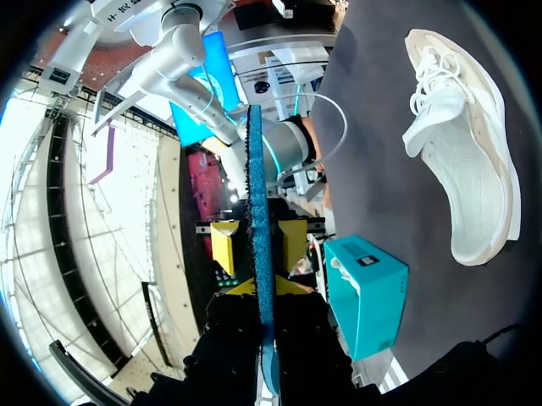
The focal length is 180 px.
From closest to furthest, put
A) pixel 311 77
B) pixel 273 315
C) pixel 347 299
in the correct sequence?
pixel 273 315, pixel 347 299, pixel 311 77

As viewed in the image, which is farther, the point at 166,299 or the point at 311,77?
the point at 166,299

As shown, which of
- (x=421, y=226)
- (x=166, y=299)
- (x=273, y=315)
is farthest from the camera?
(x=166, y=299)

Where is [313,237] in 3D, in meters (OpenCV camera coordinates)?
(0.554, 0.375, 2.168)

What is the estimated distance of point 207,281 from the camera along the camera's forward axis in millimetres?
6008

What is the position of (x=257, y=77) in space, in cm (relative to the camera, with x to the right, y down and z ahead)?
(-23.4, -266.6, 297.0)

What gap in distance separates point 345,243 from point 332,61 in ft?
2.09

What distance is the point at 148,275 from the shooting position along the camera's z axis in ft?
13.95

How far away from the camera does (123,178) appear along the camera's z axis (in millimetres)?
3593

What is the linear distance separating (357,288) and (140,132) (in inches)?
235.78

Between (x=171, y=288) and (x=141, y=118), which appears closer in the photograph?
(x=141, y=118)

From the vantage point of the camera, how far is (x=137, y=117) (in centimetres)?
354.0

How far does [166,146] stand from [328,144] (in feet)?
20.15

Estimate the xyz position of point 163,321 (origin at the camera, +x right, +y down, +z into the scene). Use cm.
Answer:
(-330.6, 357.1, 399.7)

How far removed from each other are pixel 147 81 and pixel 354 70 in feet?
1.70

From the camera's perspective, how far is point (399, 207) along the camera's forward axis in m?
0.34

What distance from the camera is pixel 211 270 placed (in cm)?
626.0

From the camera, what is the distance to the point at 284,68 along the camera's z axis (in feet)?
7.20

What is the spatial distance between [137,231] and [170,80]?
17.633 ft

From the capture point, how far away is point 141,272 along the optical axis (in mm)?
4041

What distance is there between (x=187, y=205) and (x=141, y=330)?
4.52 m

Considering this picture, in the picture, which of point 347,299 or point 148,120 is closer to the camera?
point 347,299

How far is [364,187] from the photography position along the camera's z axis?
0.51 meters
